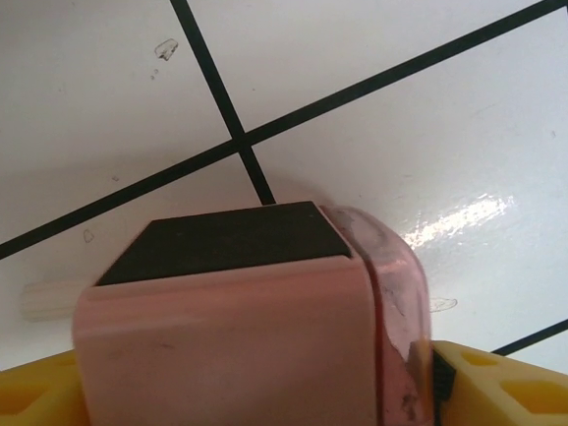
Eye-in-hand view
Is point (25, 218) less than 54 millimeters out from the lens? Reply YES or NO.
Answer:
NO
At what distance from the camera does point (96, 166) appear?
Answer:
approximately 106 millimeters
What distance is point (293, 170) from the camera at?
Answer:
approximately 112 millimeters
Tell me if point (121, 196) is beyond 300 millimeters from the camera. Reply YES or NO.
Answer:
NO
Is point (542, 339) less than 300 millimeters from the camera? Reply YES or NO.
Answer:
YES
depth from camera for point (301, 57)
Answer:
approximately 105 millimeters
